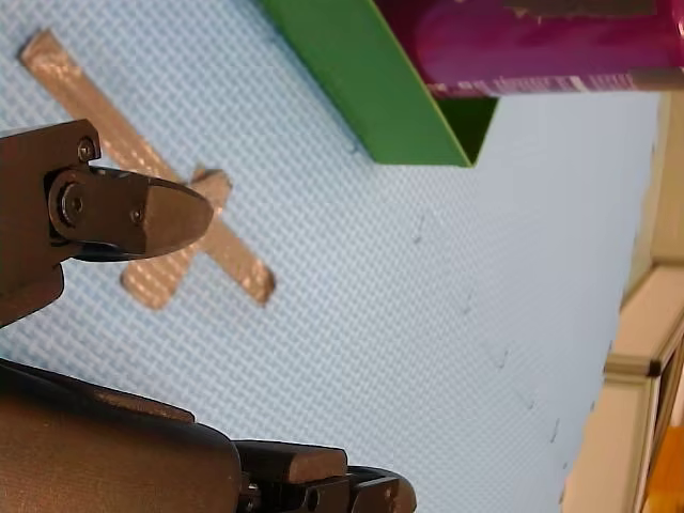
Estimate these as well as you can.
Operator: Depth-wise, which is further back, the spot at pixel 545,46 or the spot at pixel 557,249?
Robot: spot at pixel 557,249
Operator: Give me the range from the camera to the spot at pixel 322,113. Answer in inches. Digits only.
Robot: 11.7
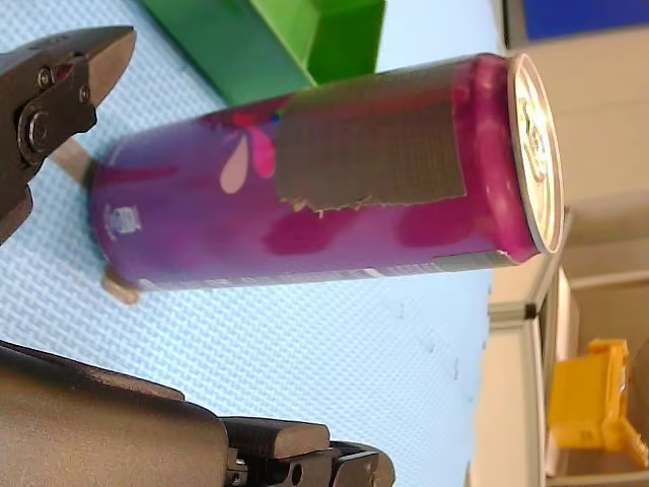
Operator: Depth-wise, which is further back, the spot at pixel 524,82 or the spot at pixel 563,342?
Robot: spot at pixel 563,342
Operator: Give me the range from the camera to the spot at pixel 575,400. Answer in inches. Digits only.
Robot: 54.8
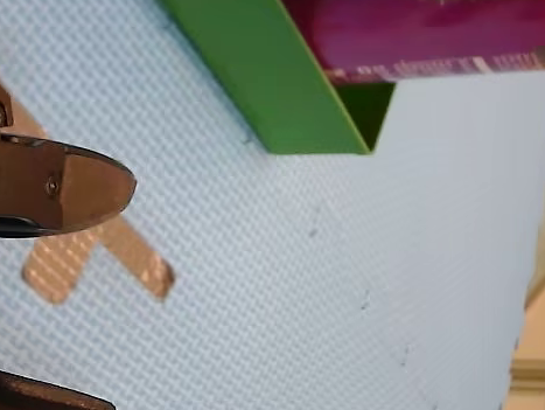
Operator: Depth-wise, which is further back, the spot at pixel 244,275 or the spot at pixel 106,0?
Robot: spot at pixel 244,275
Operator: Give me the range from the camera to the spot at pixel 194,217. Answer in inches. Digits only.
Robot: 12.0
